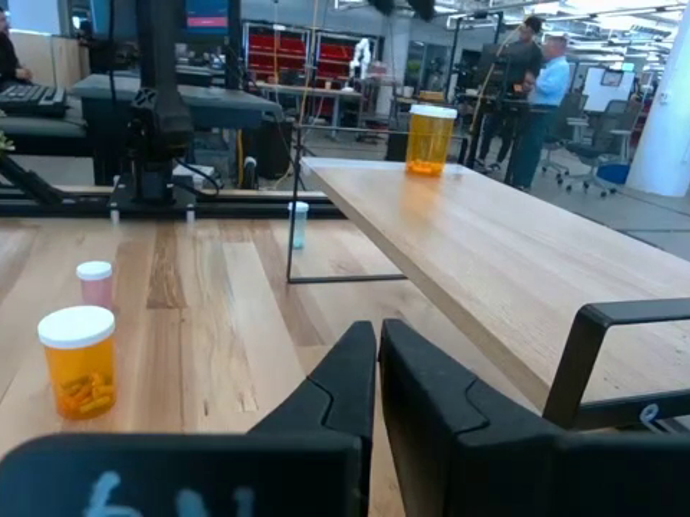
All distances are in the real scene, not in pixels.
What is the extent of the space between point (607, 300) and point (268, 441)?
0.236 m

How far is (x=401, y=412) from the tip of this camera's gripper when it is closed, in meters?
0.028

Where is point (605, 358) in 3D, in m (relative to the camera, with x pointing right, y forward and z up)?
(0.097, 0.176, -0.037)

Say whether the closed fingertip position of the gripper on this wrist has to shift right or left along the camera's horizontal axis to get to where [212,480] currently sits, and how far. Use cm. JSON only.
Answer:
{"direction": "left", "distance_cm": 1.7}

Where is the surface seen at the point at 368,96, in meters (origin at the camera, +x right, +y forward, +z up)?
(0.206, 4.181, 1.446)

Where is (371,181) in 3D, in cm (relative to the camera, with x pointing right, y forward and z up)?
(2.4, 42.5, 7.0)

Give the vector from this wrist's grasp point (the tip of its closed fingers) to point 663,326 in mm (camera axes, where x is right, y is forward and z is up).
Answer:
(132, 97, -11)

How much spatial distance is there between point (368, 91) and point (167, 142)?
373.4 cm

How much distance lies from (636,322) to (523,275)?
10.7 centimetres

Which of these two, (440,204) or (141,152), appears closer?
(440,204)

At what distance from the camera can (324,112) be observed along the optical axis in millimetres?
4146

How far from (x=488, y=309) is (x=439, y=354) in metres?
0.129

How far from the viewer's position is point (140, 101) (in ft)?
2.110

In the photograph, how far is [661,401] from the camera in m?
0.163

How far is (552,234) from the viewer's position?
0.329 meters

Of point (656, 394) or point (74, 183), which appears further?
point (74, 183)

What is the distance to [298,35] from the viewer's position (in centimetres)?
385.7

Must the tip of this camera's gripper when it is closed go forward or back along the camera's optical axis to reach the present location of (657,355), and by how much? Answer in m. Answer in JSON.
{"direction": "forward", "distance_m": 0.073}

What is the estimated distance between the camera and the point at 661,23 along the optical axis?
392.0cm

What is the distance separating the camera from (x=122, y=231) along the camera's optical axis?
642 mm

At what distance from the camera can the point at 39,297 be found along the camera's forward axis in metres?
0.452

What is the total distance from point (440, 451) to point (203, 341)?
1.262ft

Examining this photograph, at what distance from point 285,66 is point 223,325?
3892mm

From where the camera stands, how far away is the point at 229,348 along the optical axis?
41.0 centimetres

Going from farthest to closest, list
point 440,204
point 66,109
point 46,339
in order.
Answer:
point 66,109, point 440,204, point 46,339

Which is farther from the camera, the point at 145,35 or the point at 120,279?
the point at 145,35

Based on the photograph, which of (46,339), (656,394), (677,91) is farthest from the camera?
(677,91)
